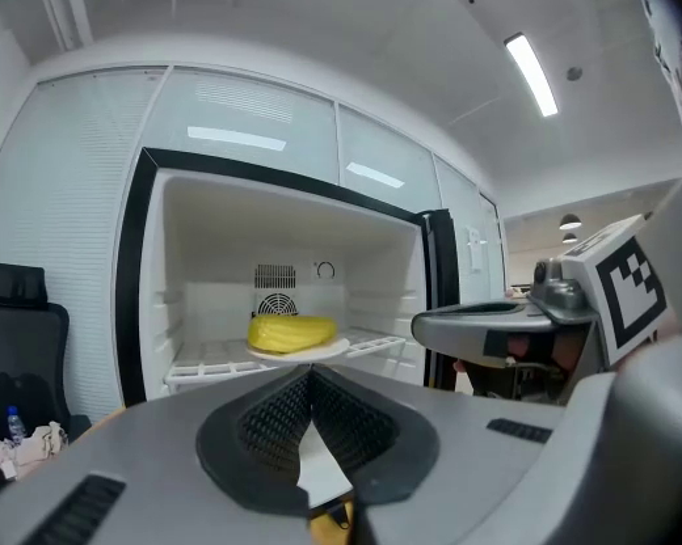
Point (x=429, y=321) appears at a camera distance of 15 cm.
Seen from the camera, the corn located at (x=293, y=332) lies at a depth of 23 cm.
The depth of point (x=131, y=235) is 10 cm.
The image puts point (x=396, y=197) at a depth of 132 cm.
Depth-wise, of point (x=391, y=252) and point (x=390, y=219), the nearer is point (x=390, y=219).
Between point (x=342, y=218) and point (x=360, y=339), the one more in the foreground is point (x=342, y=218).
